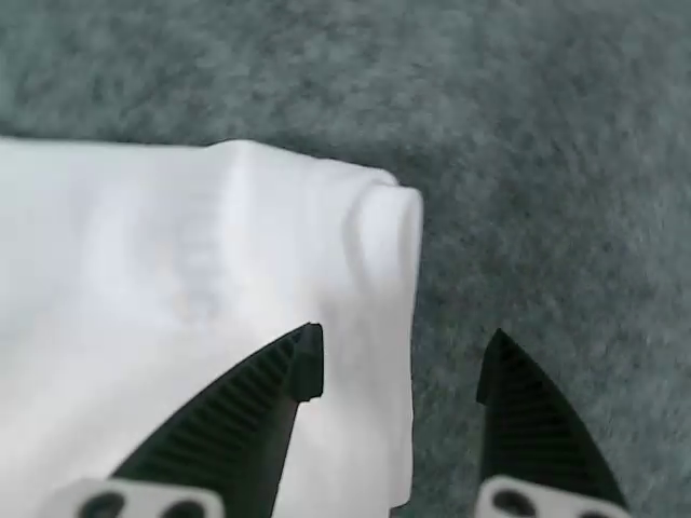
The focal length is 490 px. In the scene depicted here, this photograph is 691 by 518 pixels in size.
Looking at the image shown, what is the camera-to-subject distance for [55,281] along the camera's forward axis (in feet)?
0.505

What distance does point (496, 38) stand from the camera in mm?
177

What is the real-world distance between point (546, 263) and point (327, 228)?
0.091m

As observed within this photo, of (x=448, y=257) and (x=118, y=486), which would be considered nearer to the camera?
(x=118, y=486)

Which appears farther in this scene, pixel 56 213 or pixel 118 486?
pixel 56 213

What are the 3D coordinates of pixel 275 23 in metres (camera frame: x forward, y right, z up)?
(0.158, -0.026, 0.077)

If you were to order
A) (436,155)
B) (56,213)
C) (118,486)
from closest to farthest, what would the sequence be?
1. (118,486)
2. (56,213)
3. (436,155)

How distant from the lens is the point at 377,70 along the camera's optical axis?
0.168 metres

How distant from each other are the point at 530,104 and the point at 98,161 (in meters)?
0.152

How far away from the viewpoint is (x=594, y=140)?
193mm

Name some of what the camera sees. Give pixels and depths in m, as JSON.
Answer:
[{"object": "white shirt", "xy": [163, 281], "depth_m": 0.162}]

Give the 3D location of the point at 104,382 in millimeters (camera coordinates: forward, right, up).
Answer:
(160, -83, -40)

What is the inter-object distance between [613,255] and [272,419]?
0.543 feet

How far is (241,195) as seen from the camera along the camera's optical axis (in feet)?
0.537

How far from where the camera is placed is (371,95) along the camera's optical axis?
0.555 ft

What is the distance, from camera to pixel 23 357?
15.5 cm

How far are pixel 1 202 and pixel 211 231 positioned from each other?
61 mm

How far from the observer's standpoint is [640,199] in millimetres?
202
